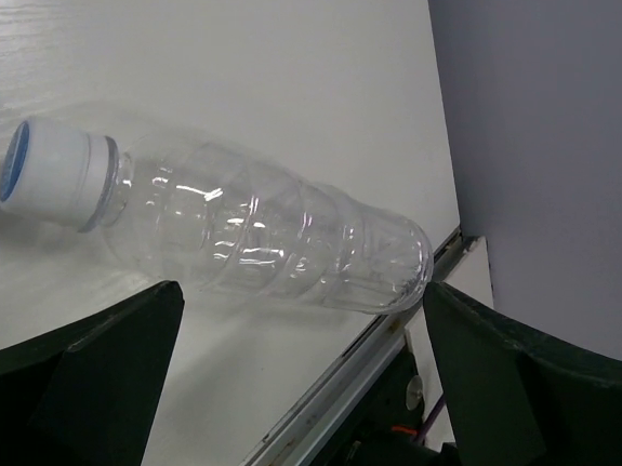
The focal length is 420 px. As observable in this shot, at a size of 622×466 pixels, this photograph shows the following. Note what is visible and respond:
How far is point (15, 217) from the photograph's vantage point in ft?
0.487

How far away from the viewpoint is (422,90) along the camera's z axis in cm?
37.7

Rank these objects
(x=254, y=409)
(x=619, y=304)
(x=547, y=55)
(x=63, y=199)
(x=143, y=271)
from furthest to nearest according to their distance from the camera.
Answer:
(x=619, y=304) → (x=547, y=55) → (x=254, y=409) → (x=143, y=271) → (x=63, y=199)

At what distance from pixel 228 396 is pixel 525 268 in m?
0.388

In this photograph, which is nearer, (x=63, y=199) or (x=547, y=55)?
(x=63, y=199)

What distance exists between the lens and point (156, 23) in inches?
7.31

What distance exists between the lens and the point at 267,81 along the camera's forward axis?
0.776 ft

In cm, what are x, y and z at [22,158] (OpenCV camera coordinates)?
(-8.1, -2.1, 11.9)

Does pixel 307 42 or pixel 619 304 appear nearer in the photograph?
pixel 307 42

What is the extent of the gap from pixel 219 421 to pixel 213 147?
14.0cm

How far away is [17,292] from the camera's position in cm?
14.9

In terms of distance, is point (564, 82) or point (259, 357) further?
point (564, 82)

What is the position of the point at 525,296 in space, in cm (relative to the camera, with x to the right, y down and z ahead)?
(25.4, 7.6, 49.2)

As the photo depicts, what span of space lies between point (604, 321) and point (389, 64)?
0.365 meters

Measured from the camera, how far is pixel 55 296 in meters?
0.158

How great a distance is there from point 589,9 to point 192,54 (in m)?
0.338

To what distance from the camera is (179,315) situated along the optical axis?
147 mm

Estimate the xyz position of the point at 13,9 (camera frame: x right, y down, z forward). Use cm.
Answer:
(-10.2, -7.6, 14.7)

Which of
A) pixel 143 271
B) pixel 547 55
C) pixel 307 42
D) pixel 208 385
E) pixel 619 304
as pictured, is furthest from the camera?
pixel 619 304

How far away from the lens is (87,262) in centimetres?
16.7

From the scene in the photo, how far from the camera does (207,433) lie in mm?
212

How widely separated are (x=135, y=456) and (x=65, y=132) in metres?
0.096
